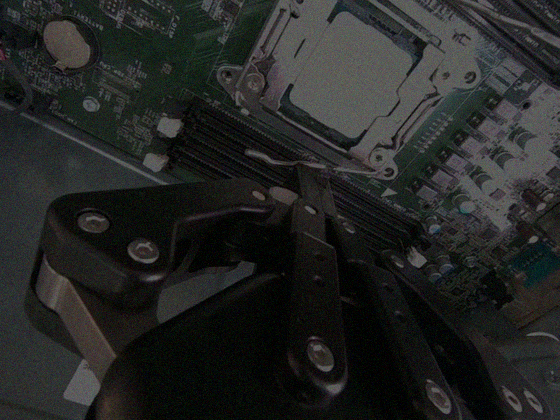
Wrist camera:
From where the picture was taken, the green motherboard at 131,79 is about 6.4 inches away.
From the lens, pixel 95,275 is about 2.6 inches away.
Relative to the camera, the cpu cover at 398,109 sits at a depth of 6.2 inches.
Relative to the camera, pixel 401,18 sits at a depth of 5.5 inches.
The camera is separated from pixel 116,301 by 2.7 inches.
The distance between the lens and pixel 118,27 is 5.9 inches.
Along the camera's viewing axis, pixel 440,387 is 2.7 inches out.
